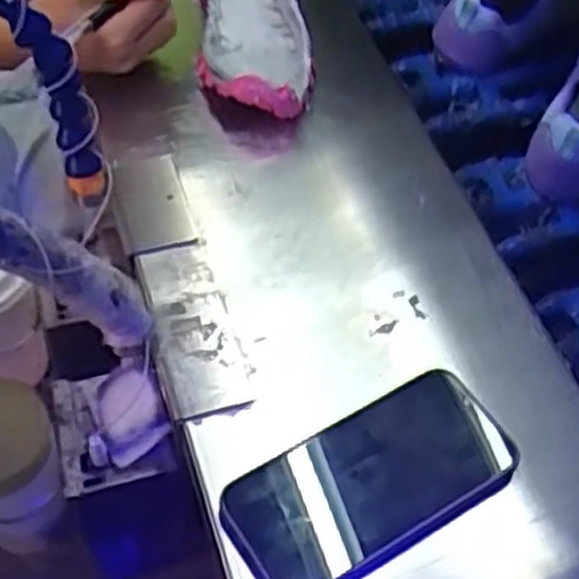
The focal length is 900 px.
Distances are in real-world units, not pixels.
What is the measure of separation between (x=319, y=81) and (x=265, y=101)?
0.220 ft

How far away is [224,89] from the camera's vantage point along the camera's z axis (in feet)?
2.225

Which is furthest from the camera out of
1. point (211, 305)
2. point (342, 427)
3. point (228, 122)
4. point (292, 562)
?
point (228, 122)

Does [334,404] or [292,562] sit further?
[334,404]

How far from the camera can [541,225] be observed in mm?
706

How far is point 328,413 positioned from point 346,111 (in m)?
0.278

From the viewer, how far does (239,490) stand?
494 millimetres

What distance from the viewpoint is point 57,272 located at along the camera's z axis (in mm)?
494

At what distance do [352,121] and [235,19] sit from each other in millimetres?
149

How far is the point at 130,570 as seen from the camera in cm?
71.9

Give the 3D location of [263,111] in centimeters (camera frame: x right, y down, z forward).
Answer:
(-2.0, -13.5, 68.7)

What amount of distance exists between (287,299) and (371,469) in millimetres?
142

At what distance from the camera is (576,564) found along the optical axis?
19.18 inches

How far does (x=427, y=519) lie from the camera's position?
0.486 m

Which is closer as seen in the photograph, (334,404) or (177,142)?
(334,404)

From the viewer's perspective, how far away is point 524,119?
0.802 m

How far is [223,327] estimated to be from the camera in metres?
0.578

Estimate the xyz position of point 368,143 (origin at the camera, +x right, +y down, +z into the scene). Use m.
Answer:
(0.060, -0.111, 0.684)

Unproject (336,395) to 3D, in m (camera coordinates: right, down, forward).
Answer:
(0.028, 0.064, 0.540)

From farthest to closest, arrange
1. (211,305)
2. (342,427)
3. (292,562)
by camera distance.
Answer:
(211,305), (342,427), (292,562)

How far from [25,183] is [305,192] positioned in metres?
0.344

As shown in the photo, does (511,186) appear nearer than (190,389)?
No

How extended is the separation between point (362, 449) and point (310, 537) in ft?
0.202
